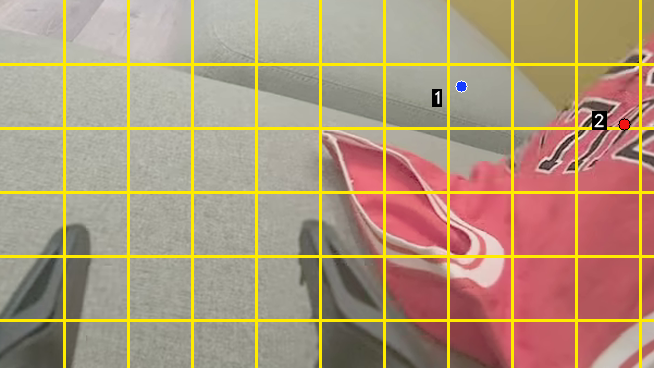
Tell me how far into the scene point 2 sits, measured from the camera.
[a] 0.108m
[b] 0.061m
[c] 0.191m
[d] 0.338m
d
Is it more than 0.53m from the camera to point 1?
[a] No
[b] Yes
b
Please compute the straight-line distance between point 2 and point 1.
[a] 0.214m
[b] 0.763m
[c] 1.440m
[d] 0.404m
d
